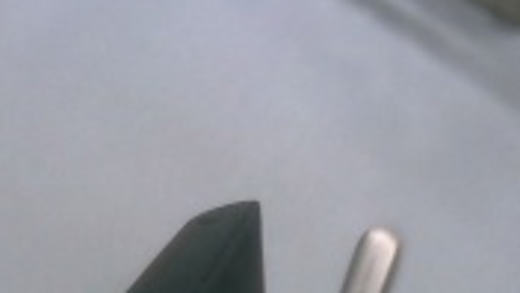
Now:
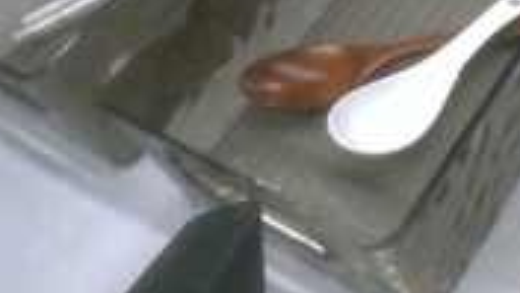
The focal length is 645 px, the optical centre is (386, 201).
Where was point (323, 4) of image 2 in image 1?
out of view
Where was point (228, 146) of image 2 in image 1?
out of view
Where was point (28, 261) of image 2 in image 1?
out of view
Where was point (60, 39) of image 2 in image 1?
out of view
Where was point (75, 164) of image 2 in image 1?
out of view
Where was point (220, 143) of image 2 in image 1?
out of view
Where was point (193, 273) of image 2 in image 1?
on the gripper
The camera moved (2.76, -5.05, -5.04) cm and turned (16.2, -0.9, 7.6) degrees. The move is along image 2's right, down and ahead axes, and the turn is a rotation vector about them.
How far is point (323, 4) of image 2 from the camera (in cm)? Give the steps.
In image 1: out of view, so can't triangulate
Estimated depth ≈ 36.8 cm
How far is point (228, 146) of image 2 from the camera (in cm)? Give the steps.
In image 1: out of view, so can't triangulate
Estimated depth ≈ 33.1 cm
